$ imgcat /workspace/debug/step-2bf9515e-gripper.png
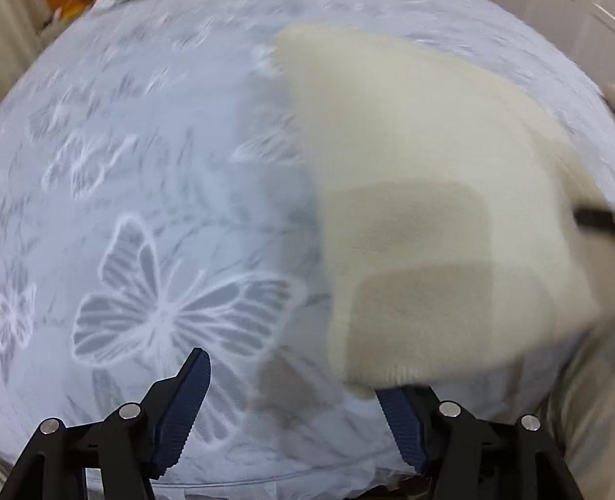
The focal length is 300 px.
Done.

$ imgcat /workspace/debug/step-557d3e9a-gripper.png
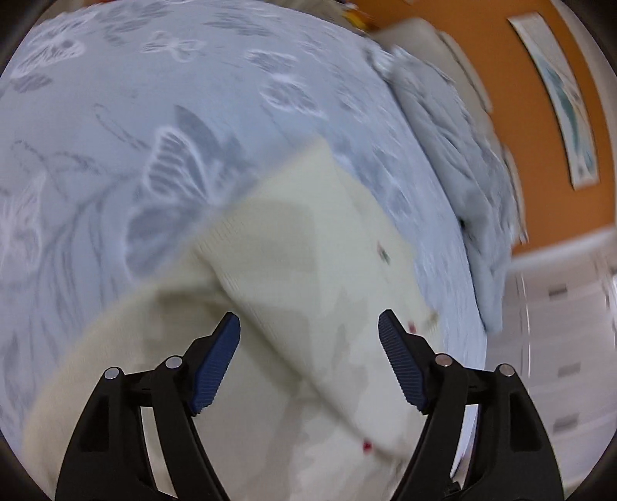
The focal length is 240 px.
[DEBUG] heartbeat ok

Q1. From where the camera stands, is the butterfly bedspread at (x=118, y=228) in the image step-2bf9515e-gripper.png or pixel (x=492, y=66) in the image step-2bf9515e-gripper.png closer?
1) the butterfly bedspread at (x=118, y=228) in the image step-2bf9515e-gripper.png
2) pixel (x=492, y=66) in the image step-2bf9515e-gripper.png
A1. 1)

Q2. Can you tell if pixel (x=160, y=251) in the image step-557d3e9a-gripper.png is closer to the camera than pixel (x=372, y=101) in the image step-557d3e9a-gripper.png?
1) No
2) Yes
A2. 2)

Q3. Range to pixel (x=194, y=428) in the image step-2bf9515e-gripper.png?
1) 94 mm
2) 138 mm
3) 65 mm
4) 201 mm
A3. 2)

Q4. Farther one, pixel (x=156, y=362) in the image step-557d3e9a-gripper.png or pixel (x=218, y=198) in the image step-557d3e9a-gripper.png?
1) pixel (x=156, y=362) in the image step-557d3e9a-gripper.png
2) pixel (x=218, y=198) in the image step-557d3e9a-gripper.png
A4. 2)

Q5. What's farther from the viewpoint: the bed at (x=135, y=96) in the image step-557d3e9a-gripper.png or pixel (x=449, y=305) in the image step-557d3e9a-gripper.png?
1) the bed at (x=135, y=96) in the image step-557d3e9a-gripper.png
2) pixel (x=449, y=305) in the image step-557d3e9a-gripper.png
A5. 2)

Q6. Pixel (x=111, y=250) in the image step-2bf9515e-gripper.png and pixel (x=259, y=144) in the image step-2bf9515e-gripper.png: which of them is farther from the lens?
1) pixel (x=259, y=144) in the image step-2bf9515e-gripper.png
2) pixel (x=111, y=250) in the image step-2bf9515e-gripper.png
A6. 1)

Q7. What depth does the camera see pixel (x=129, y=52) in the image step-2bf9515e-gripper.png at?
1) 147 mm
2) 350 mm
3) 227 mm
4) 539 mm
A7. 2)

